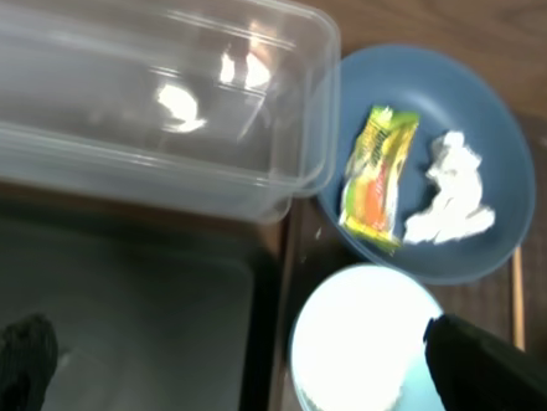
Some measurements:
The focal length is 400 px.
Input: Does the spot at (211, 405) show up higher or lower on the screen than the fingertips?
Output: lower
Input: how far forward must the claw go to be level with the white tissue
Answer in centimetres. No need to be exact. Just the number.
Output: 22
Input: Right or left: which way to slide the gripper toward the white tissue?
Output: right
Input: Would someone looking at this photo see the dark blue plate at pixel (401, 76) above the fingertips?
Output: yes
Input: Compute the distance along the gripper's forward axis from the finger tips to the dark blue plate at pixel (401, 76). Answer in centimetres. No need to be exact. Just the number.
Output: 31
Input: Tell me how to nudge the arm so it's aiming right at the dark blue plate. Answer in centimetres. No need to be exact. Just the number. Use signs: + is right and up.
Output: +15, +1
